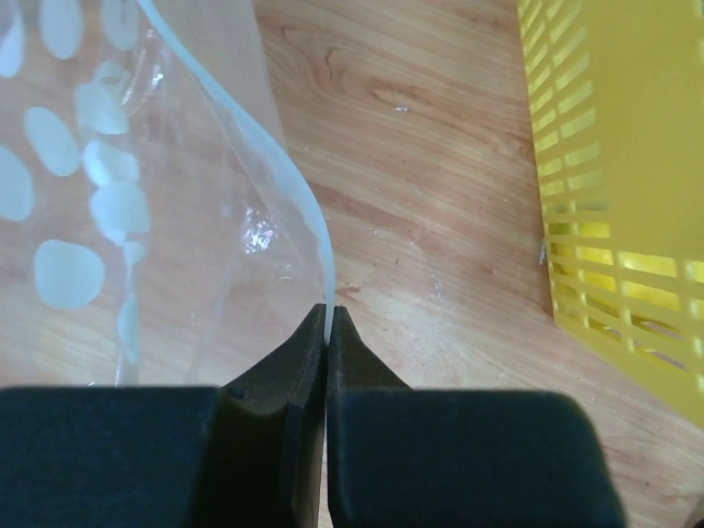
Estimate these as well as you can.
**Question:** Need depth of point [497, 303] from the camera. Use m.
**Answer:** 0.338 m.

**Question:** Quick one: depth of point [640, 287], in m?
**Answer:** 0.205 m.

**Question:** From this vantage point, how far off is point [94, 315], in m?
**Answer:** 0.343 m.

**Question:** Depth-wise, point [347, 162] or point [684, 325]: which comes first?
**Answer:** Point [684, 325].

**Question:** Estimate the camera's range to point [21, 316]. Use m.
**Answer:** 0.340 m.

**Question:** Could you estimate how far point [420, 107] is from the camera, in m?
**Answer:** 0.335 m.

